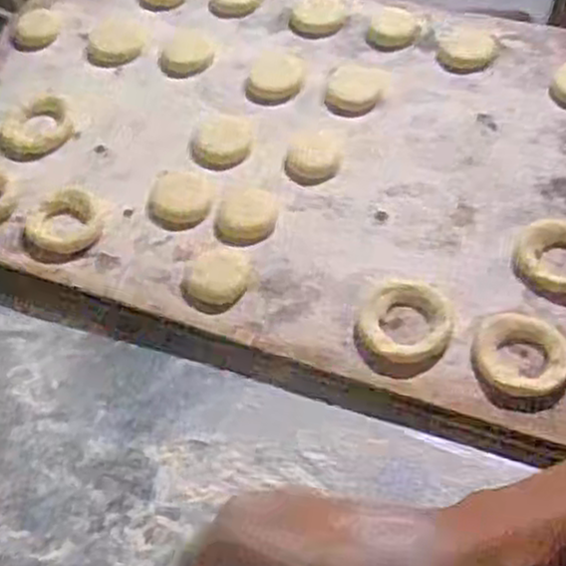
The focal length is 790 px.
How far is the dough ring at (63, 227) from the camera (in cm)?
64.5
